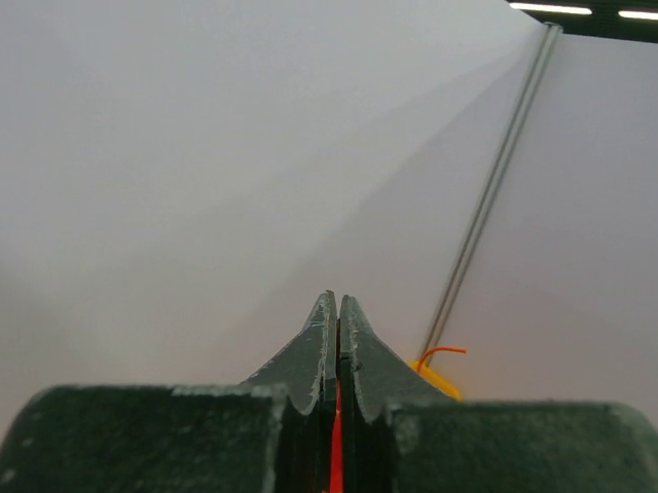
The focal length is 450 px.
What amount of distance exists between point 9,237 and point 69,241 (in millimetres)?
57

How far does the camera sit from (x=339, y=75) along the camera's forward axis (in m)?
0.644

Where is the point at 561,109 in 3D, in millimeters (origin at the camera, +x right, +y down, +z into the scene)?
(486, -286, 909)

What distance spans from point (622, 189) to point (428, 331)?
563mm

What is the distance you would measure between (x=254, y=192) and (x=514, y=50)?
61.3 centimetres

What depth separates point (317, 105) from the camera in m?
0.645

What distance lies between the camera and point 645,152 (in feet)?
2.639

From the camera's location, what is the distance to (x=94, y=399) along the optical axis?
33 mm

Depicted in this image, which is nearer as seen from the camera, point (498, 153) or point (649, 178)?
point (649, 178)

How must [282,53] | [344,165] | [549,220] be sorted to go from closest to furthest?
[282,53] < [344,165] < [549,220]

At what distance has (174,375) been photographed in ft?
2.316

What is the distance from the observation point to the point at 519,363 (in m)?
1.011

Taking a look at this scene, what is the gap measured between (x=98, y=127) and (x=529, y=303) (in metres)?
0.901

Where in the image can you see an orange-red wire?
[443,348]

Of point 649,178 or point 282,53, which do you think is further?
point 649,178

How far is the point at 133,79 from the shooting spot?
1.584 ft

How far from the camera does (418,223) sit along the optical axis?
0.932 m

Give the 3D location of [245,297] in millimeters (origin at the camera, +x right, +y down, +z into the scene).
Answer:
(-136, 83, 728)
